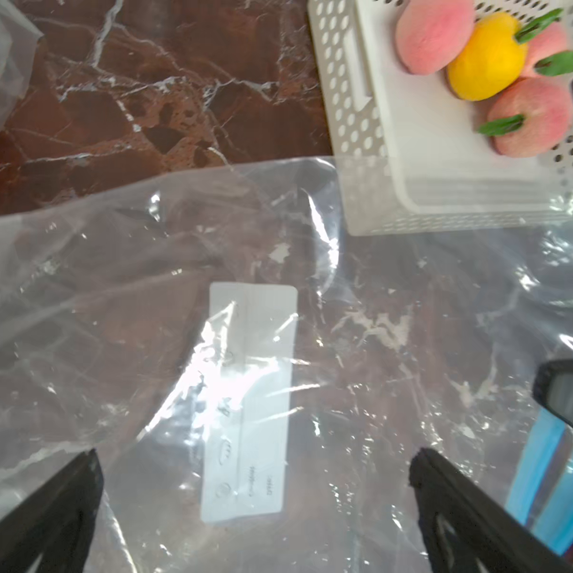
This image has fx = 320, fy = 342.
In the wrist cam view, is the fruit at pixel (435, 25) up or down from where the gripper points, and by how much? Answer in centimeters. Just the number. Use signs: + is up. +15.8
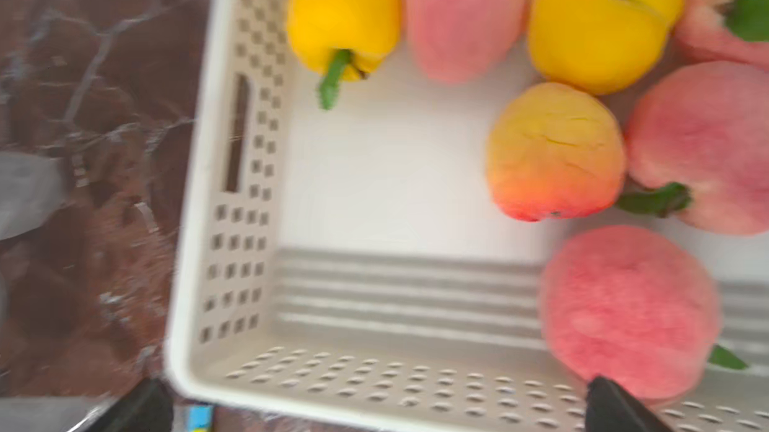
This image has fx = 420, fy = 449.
In the wrist cam view, is the red peach at pixel (724, 132) up or down from where the gripper points, and by how much? Answer in centimeters. Just the number. Use signs: + is up. +1.5
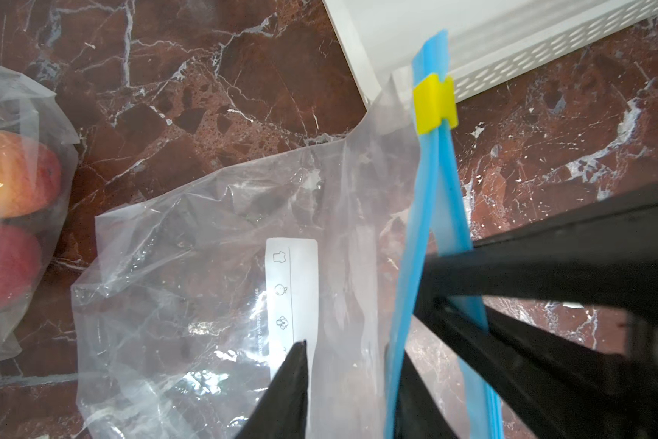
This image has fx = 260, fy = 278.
In the wrist cam view, is the white perforated basket at pixel (513, 26) up or down from where the gripper points, and by how much? Answer in centimeters. Just the number. Positive means up. +12.4
